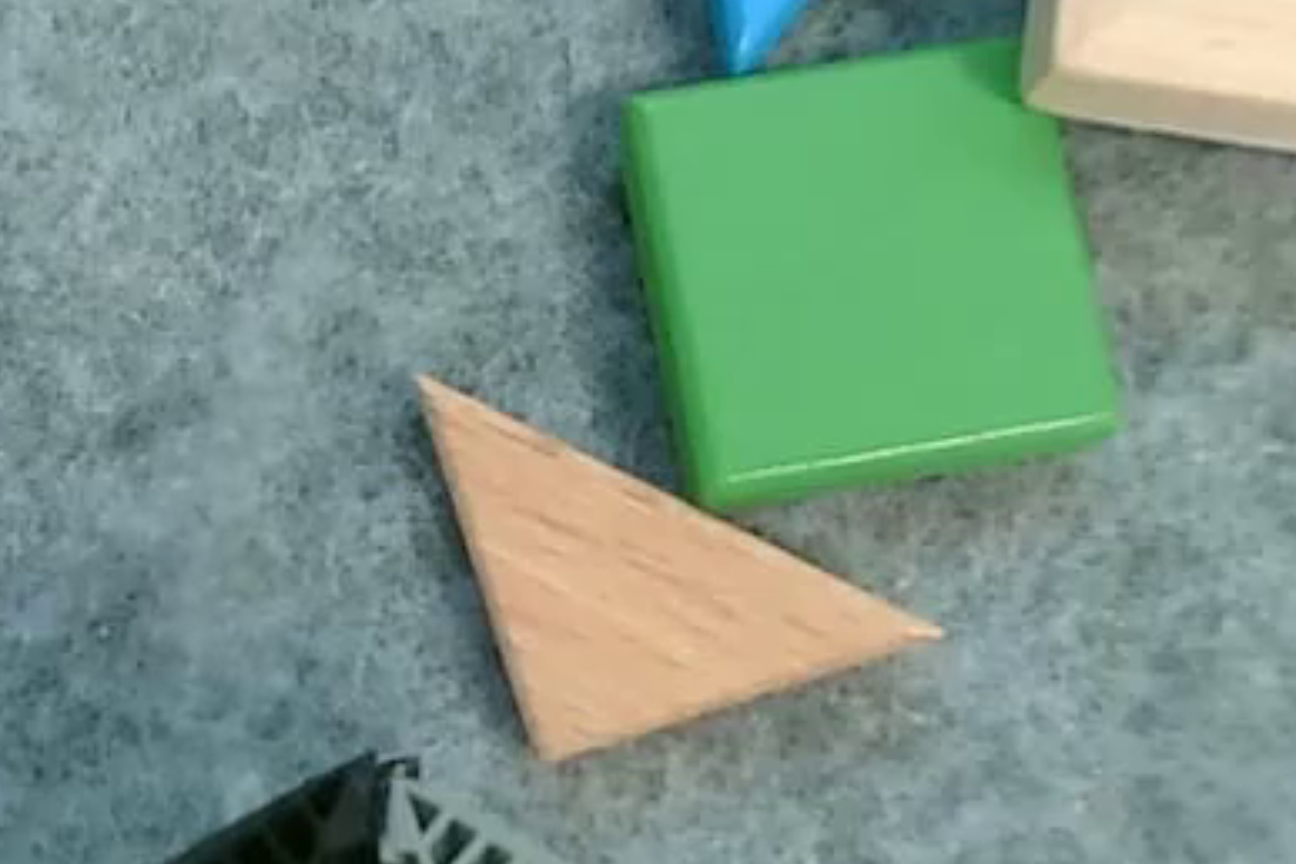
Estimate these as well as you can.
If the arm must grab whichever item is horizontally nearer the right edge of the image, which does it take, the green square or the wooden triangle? the green square
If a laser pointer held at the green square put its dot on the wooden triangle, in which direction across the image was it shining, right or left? left
